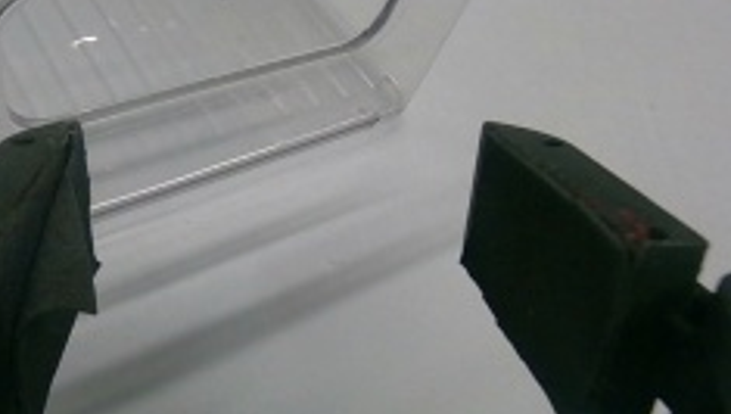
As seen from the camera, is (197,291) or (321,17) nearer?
(197,291)

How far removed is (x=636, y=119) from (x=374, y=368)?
14.2cm

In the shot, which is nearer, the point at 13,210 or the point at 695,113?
the point at 13,210

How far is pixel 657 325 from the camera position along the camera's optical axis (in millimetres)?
85

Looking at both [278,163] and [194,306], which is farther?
[278,163]

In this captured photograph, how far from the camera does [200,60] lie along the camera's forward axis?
0.620 ft

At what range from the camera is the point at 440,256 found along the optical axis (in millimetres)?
181

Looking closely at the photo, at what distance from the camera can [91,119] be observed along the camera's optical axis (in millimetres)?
162

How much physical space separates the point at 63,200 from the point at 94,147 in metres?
0.08

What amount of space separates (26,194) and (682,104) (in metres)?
0.24

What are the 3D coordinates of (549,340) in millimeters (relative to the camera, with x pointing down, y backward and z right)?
(18, -96, 24)

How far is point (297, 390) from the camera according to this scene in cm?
14.5

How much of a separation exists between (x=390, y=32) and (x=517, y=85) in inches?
3.33

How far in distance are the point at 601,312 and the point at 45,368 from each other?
0.07m

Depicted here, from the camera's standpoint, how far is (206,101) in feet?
0.59

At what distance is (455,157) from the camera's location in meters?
0.20

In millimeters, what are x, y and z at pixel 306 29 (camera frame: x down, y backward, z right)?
(-56, -213, -19)

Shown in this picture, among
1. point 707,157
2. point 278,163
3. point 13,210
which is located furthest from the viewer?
point 707,157

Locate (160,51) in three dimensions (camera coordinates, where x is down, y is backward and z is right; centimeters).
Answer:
(-4.4, -18.5, -5.8)

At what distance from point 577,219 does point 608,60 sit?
7.45 inches

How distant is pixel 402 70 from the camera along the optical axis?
0.608 feet

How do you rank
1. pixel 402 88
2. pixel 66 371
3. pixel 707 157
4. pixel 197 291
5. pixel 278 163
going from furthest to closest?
pixel 707 157
pixel 402 88
pixel 278 163
pixel 197 291
pixel 66 371

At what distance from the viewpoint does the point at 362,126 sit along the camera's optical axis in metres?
0.20
